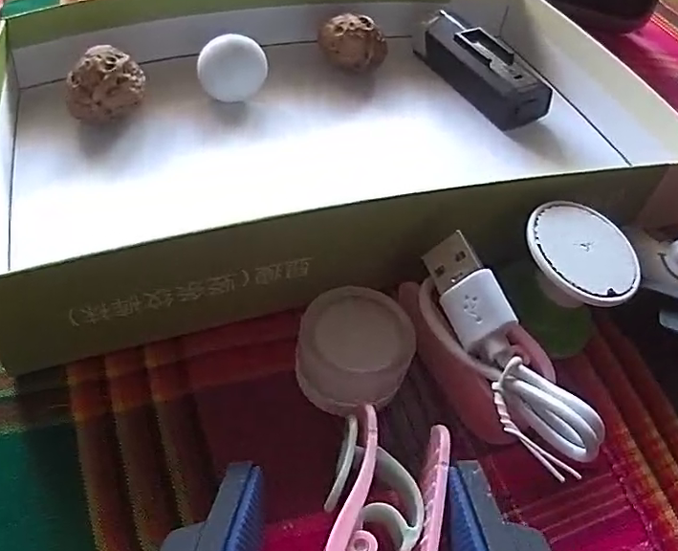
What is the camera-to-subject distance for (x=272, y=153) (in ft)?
0.653

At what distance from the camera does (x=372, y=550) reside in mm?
113

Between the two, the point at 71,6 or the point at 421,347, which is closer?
the point at 421,347

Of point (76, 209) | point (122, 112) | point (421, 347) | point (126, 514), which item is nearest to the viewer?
point (126, 514)

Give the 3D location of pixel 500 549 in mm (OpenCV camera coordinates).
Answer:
(26, 43, 84)

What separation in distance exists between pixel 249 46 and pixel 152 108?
0.043 metres

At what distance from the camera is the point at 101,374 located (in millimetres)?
138

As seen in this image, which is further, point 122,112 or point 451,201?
point 122,112

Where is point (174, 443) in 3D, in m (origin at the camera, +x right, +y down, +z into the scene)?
(-0.038, 0.038, 0.129)

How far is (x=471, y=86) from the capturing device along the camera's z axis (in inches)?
9.13

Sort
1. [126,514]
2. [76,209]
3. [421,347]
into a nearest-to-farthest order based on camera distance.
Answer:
[126,514] < [421,347] < [76,209]

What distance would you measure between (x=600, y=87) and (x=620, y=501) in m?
0.178

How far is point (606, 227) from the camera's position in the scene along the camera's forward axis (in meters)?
0.150

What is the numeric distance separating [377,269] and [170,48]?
5.71 inches

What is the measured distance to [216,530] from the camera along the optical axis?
0.089m

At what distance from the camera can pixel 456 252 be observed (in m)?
0.137

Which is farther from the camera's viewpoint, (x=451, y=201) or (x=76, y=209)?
(x=76, y=209)

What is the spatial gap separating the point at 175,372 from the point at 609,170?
134mm

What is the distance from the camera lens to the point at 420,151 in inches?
8.29

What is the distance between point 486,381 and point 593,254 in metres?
0.045

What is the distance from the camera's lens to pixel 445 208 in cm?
14.5

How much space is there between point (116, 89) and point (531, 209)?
0.459ft

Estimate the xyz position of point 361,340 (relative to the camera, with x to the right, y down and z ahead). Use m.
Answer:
(0.005, 0.015, 0.133)
